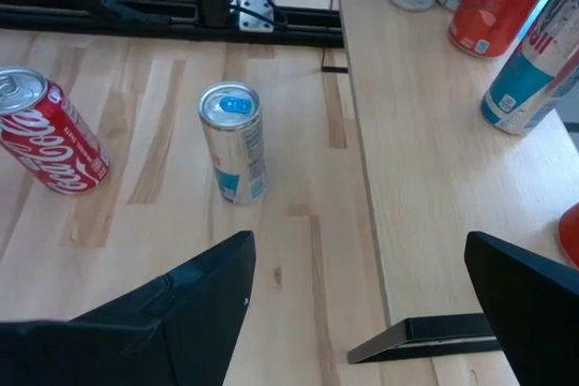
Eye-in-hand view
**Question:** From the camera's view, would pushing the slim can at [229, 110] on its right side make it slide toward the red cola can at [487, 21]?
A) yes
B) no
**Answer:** B)

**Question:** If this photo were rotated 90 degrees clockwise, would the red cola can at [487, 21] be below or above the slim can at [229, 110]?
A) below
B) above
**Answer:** A)

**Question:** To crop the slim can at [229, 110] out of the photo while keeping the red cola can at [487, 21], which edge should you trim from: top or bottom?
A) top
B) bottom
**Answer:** B)

